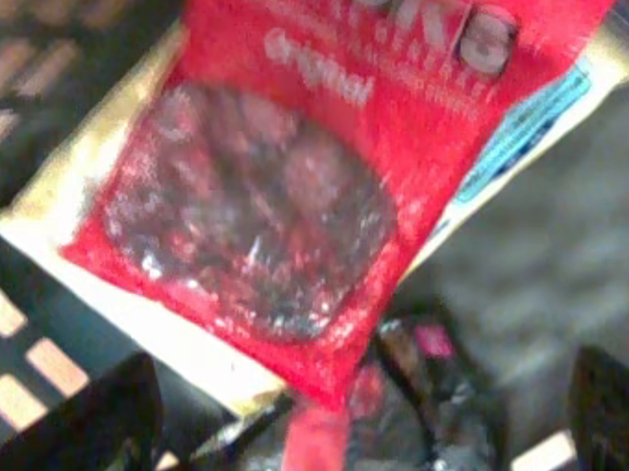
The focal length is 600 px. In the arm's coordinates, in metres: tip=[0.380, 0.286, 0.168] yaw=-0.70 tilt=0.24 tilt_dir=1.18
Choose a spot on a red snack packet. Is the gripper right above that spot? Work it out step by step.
Red snack packet: pixel (330, 152)
Spot straight below the gripper: (387, 219)
Gap right in the image ~ -0.018 m
Gap up in the image ~ 0.019 m
Image right, in the arm's axes = (cos(yaw), sin(yaw)) = (cos(-0.70), sin(-0.70)) = (0.765, -0.644)
Image up, in the arm's axes = (-sin(yaw), cos(yaw)) = (0.644, 0.765)
Move = gap right * image right + gap up * image up = -0.018 * (0.765, -0.644) + 0.019 * (0.644, 0.765) = (-0.002, 0.026) m
Target = tip + move = (0.380, 0.286) + (-0.002, 0.026) = (0.378, 0.312) m
Distance to move = sqrt((-0.002)**2 + 0.026**2) = 0.026 m
Lined up (within 0.02 m)? 0.026 >= 0.02, so no
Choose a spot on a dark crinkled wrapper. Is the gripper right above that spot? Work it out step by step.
Dark crinkled wrapper: pixel (422, 388)
Spot straight below the gripper: (387, 219)
Gap right in the image ~ 0.014 m
Gap up in the image ~ -0.093 m
Image right, in the arm's axes = (cos(yaw), sin(yaw)) = (cos(-0.70), sin(-0.70)) = (0.765, -0.644)
Image up, in the arm's axes = (-sin(yaw), cos(yaw)) = (0.644, 0.765)
Move = gap right * image right + gap up * image up = 0.014 * (0.765, -0.644) + (-0.093) * (0.644, 0.765) = (-0.049, -0.080) m
Target = tip + move = (0.380, 0.286) + (-0.049, -0.080) = (0.331, 0.206) m
Distance to move = sqrt((-0.049)**2 + (-0.080)**2) = 0.094 m
Lined up (within 0.02 m)? 0.094 >= 0.02, so no
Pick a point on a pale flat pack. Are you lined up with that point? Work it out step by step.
Pale flat pack: pixel (73, 218)
Spot straight below the gripper: (387, 219)
Gap right in the image ~ -0.118 m
Gap up in the image ~ -0.016 m
Image right, in the arm's axes = (cos(yaw), sin(yaw)) = (cos(-0.70), sin(-0.70)) = (0.765, -0.644)
Image up, in the arm's axes = (-sin(yaw), cos(yaw)) = (0.644, 0.765)
Move = gap right * image right + gap up * image up = -0.118 * (0.765, -0.644) + (-0.016) * (0.644, 0.765) = (-0.101, 0.064) m
Target = tip + move = (0.380, 0.286) + (-0.101, 0.064) = (0.279, 0.350) m
Distance to move = sqrt((-0.101)**2 + 0.064**2) = 0.120 m
Lined up (within 0.02 m)? 0.120 >= 0.02, so no
